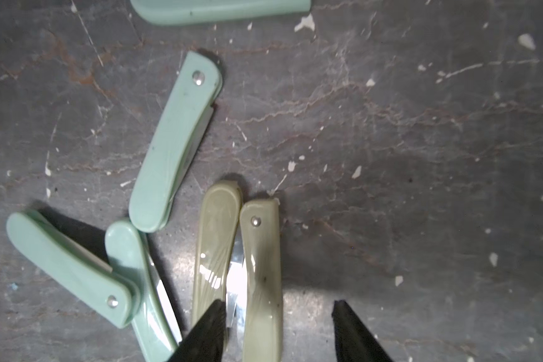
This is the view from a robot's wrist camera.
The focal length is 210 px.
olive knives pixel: (215, 235)
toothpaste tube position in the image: Toothpaste tube not visible.
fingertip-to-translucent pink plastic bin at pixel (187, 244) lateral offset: Not in this picture.
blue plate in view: No.
